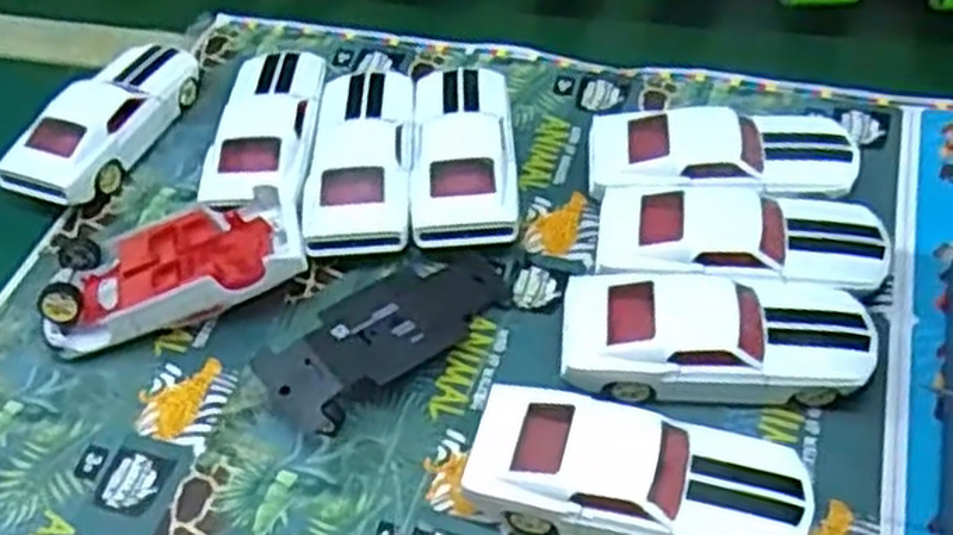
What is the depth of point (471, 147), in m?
0.494
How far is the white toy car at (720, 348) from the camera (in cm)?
42.0
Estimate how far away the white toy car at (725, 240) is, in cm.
45.3
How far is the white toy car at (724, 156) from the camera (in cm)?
48.8
